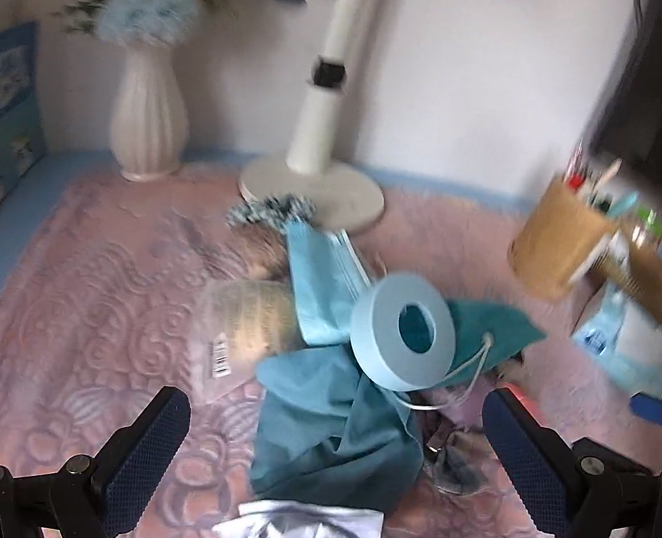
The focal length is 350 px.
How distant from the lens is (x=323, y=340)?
0.192 meters

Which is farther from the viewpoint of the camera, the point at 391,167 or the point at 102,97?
the point at 391,167

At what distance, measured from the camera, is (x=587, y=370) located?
275mm

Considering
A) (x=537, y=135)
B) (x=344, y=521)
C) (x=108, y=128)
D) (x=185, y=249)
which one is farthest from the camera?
(x=537, y=135)

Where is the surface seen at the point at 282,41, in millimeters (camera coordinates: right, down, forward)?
(-57, -267, 344)

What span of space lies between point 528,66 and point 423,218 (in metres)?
0.289

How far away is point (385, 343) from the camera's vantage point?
172 mm

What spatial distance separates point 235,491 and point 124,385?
0.093 m

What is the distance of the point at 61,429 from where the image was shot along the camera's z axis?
14.4 centimetres

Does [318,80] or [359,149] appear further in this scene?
[359,149]

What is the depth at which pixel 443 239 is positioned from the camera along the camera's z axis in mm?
370

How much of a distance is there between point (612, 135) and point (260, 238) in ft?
1.612

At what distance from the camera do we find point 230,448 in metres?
0.174

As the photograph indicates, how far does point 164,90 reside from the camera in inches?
11.64

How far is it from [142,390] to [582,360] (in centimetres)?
38.8

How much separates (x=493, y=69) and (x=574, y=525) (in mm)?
504

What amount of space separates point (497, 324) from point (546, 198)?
0.610ft

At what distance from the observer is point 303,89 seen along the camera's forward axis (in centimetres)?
39.0

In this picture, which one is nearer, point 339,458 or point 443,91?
point 339,458

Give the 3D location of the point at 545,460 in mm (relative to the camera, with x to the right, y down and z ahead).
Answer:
(50, 44, 61)

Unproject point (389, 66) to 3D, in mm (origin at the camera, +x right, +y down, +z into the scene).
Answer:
(72, -253, 381)

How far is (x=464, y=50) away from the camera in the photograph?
366mm

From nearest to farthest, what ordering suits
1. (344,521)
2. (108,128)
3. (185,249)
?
1. (344,521)
2. (185,249)
3. (108,128)
